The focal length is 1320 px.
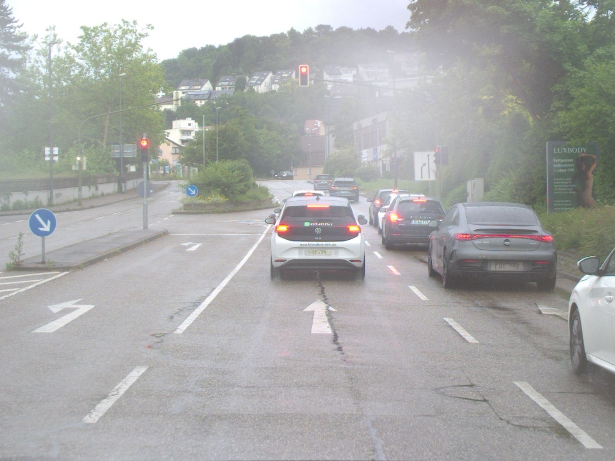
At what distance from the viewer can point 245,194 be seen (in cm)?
6848

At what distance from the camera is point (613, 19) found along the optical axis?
128 feet

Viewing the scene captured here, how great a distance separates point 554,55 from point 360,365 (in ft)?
92.7

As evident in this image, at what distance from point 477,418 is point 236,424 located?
1746 millimetres

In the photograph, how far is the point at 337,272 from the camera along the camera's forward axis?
933 inches

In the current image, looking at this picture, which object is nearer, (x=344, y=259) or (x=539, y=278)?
(x=539, y=278)

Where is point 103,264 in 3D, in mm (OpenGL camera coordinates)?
(-4479, -732, -28903)

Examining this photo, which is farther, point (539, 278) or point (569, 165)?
point (569, 165)

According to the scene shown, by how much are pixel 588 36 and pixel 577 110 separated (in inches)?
90.1

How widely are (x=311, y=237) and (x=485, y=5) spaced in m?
16.4

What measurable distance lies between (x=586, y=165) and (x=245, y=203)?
34816 millimetres

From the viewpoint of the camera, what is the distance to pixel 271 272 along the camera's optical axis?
87.6 ft

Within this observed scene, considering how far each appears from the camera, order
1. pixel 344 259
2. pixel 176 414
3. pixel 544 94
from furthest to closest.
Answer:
pixel 544 94 → pixel 344 259 → pixel 176 414

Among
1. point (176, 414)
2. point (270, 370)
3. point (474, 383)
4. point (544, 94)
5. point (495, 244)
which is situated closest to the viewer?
point (176, 414)

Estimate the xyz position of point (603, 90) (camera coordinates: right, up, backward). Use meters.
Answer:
(7.15, 3.35, -31.83)

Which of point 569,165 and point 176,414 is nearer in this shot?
point 176,414

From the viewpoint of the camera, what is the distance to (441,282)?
78.6 ft

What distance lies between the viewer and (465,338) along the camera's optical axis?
1499 centimetres

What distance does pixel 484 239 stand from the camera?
21.9 metres

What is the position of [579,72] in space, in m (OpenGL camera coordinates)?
(7.96, 4.62, -38.63)

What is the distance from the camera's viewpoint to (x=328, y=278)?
78.6 feet

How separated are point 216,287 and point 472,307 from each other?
524 cm

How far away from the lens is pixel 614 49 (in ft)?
123
